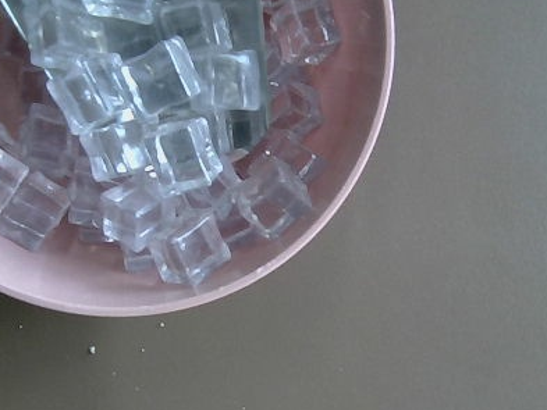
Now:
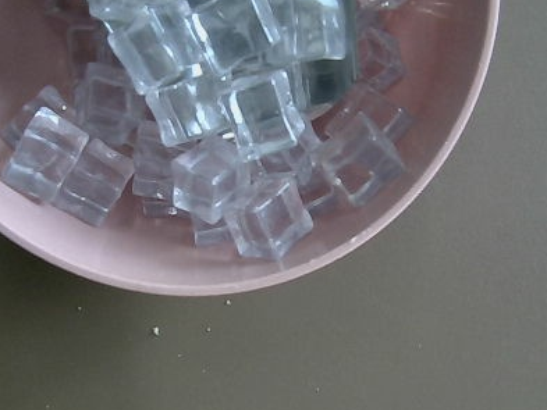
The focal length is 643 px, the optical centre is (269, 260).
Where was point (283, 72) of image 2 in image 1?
[203, 120]
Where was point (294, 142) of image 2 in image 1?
[209, 182]
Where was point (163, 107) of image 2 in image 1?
[96, 146]
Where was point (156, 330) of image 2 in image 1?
[93, 349]
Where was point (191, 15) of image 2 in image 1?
[121, 68]
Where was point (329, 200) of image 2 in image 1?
[249, 234]
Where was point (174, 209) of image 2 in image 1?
[107, 237]
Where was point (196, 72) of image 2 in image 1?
[126, 117]
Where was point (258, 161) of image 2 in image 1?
[183, 197]
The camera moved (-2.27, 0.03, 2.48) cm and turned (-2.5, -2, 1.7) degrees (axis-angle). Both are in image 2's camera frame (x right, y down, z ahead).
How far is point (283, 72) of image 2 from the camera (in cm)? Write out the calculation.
Match in image 1: (203, 120)
Lens distortion: small
Without the rotation = (203, 120) rotated by (2.5, 2, -1.7) degrees = (220, 93)
Disparity in x = 220 - 283 = -63 px
Pixels from centre = 220 - 269 = -49 px
Depth = (focal length × move right - pixels from centre × move ahead) / disparity = (643 × (-2.27) - (-49) × 2.48) / (-63) = (-1459.61 - (-121.52)) / (-63) = -1338.09 / (-63) = 21.2 cm
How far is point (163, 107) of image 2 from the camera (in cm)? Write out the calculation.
Match in image 1: (96, 146)
Lens distortion: small
Without the rotation = (96, 146) rotated by (2.5, 2, -1.7) degrees = (115, 123)
Disparity in x = 115 - 163 = -48 px
Pixels from centre = 115 - 269 = -154 px
Depth = (focal length × move right - pixels from centre × move ahead) / disparity = (643 × (-2.27) - (-154) × 2.48) / (-48) = (-1459.61 - (-381.92)) / (-48) = -1077.69 / (-48) = 22.5 cm
